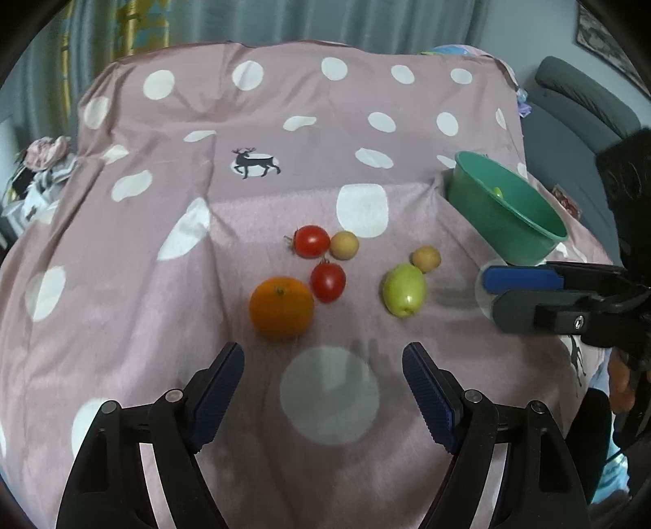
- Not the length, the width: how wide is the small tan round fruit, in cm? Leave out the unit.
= 2.6
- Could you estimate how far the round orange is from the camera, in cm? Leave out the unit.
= 15.3
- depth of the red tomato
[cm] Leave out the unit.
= 18.7
